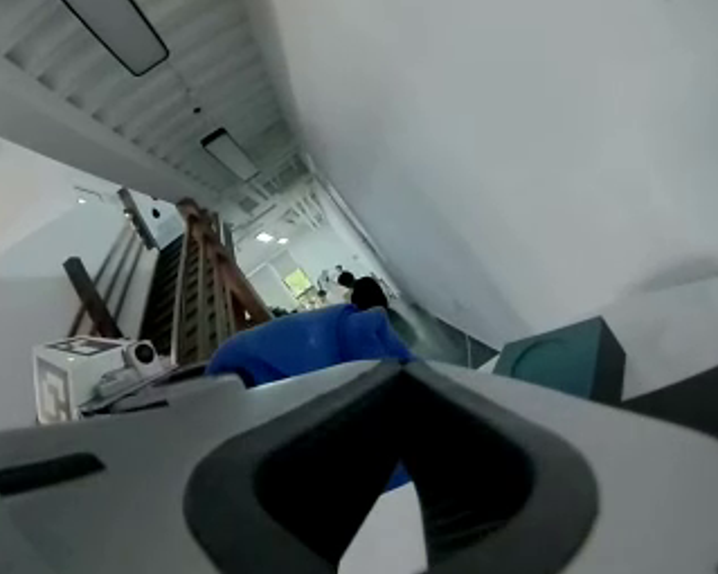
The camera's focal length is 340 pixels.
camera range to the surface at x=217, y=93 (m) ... 2.16
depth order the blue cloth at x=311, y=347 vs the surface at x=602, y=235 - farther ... surface at x=602, y=235
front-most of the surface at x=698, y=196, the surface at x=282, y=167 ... surface at x=698, y=196
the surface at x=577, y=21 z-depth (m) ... 0.25
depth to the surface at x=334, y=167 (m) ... 2.34
